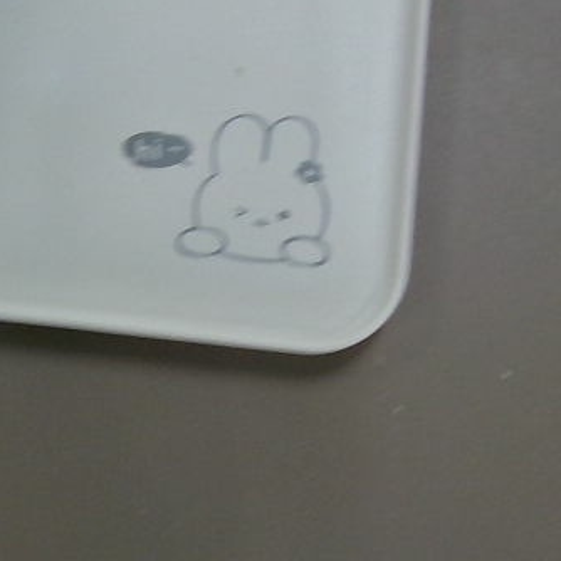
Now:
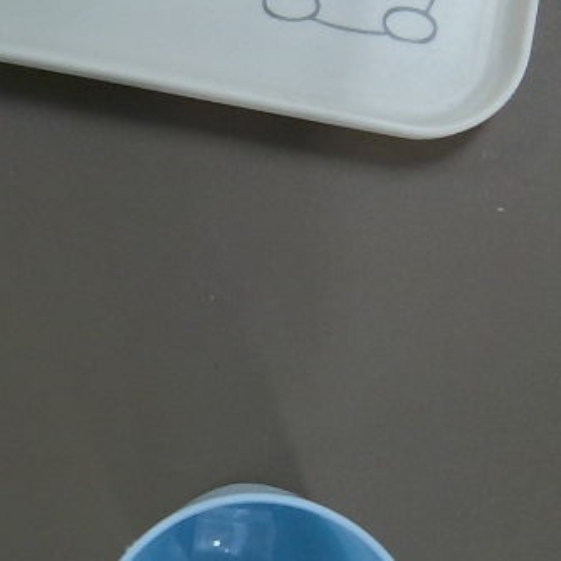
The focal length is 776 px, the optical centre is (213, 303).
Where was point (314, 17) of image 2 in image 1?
[222, 252]
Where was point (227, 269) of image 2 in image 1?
[157, 483]
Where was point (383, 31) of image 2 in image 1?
[283, 258]
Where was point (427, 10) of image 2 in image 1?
[319, 237]
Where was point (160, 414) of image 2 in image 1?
out of view
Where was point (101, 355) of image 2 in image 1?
out of view
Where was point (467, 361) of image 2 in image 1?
[384, 556]
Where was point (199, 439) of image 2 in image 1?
out of view
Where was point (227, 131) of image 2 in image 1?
[151, 358]
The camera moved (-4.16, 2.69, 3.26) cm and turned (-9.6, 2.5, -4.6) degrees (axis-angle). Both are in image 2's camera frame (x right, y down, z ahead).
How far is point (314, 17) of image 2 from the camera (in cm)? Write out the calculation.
Match in image 1: (222, 252)
Lens distortion: small
Corrected for the turn = (222, 252) rotated by (9.6, -2.5, 4.6) degrees = (197, 118)
Disparity in x = 197 − 314 = -117 px
Pixels from centre = 197 − 213 = -16 px
Depth = (focal length × move right − pixels from centre × move ahead) ÷ disparity = (776 × (-4.16) − (-16) × 3.26) ÷ (-117) = (-3228.16 − (-52.16)) ÷ (-117) = -3176 ÷ (-117) = 27.1 cm
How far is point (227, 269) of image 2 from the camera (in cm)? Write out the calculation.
Match in image 1: (157, 483)
Lens distortion: small
Corrected for the turn = (157, 483) rotated by (9.6, -2.5, 4.6) degrees = (116, 344)
Disparity in x = 116 − 227 = -111 px
Pixels from centre = 116 − 213 = -97 px
Depth = (focal length × move right − pixels from centre × move ahead) ÷ disparity = (776 × (-4.16) − (-97) × 3.26) ÷ (-111) = (-3228.16 − (-316.22)) ÷ (-111) = -2911.94 ÷ (-111) = 26.2 cm
